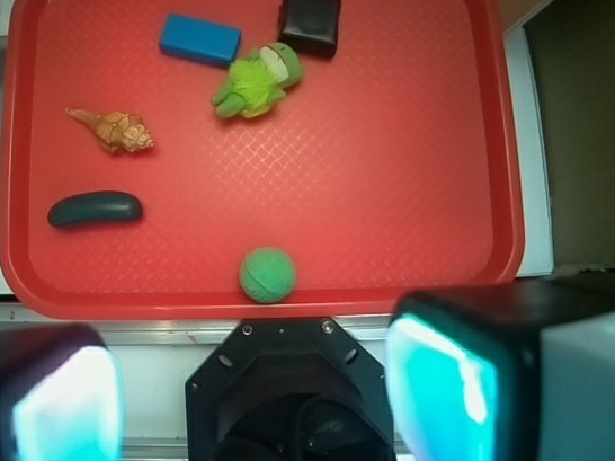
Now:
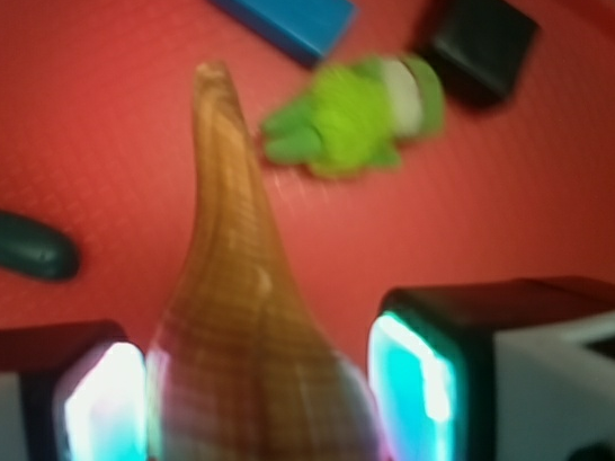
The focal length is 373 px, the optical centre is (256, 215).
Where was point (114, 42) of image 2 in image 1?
[123, 91]
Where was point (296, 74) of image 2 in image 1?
[221, 74]
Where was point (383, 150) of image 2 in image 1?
[275, 91]
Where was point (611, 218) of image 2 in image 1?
[438, 83]
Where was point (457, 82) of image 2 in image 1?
[306, 46]
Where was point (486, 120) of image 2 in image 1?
[333, 59]
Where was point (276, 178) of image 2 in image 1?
[231, 129]
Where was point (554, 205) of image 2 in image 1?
[395, 90]
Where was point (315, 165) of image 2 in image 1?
[244, 111]
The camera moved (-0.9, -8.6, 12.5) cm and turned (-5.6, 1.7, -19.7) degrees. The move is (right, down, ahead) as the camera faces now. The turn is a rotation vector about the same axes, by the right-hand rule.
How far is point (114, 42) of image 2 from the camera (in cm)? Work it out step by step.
Same point in image 1: (123, 91)
Lens distortion: small
Without the rotation = (123, 91) rotated by (5.6, -1.7, 19.7) degrees = (163, 6)
Shift in x = 163 - 114 = 49 px
Pixels from centre = 163 - 256 = -93 px
Depth = (focal length · move right - pixels from centre · move ahead) / shift = (373 · (-0.9) - (-93) · 12.5) / 49 = (-335.7 - (-1162.5)) / 49 = 826.8 / 49 = 16.9 cm
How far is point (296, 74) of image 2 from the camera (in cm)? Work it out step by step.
Same point in image 1: (221, 74)
Lens distortion: small
Without the rotation = (221, 74) rotated by (5.6, -1.7, 19.7) degrees = (267, 25)
Shift in y = 25 - 74 = -49 px
Pixels from centre = 25 - 215 = -190 px
Depth = (focal length · move down - pixels from centre · move ahead) / shift = (373 · (-8.6) - (-190) · 12.5) / (-49) = (-3207.8 - (-2375)) / (-49) = -832.8 / (-49) = 17.0 cm
